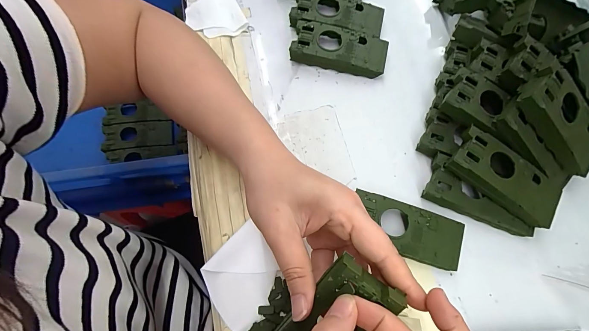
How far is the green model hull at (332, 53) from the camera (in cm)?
32.3
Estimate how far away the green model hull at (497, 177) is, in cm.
26.1
